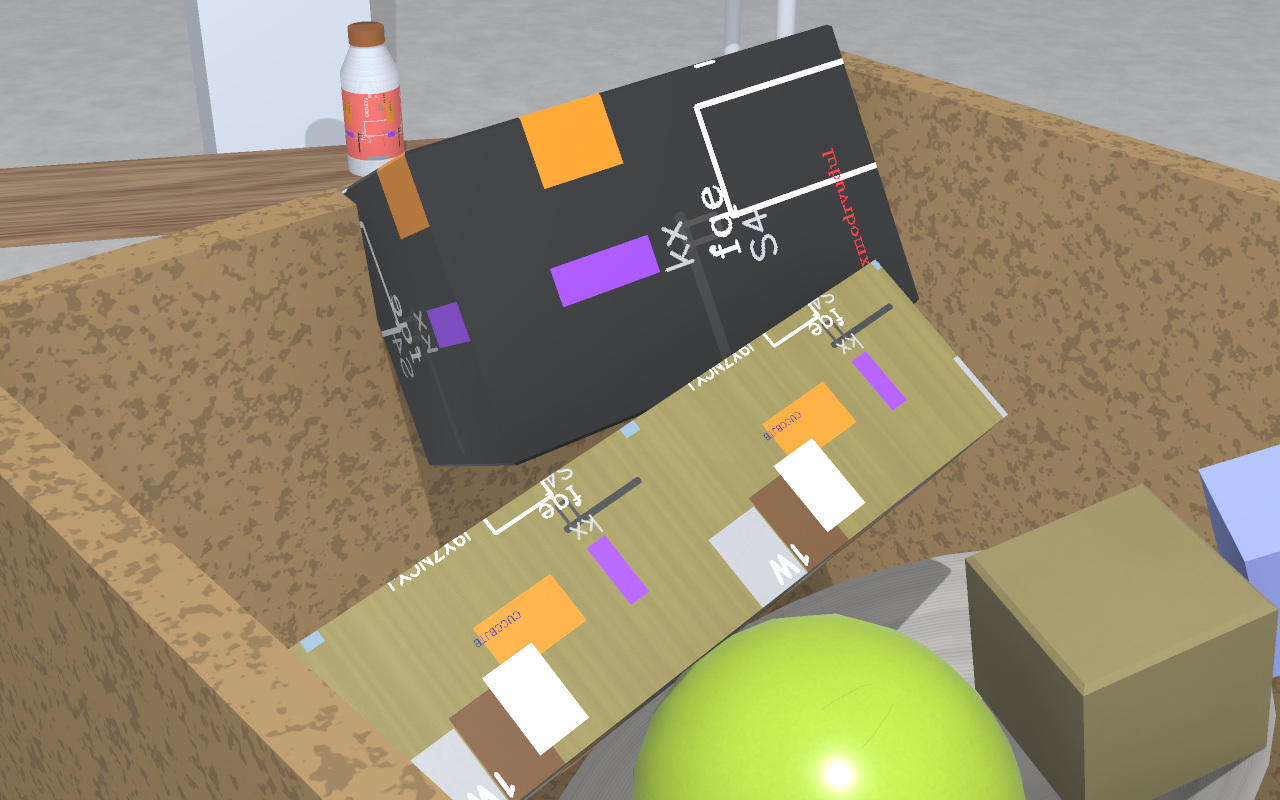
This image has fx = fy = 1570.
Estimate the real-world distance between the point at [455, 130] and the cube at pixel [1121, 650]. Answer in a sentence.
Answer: The distance of the point at [455, 130] from the cube at pixel [1121, 650] is about 269.3 centimetres.
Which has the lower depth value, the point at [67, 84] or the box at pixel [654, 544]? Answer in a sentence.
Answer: Between the point at [67, 84] and the box at pixel [654, 544], the one more in the foreground is the box at pixel [654, 544].
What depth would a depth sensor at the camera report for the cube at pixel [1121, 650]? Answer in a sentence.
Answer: The distance from the camera to the cube at pixel [1121, 650] is 29.9 centimetres.
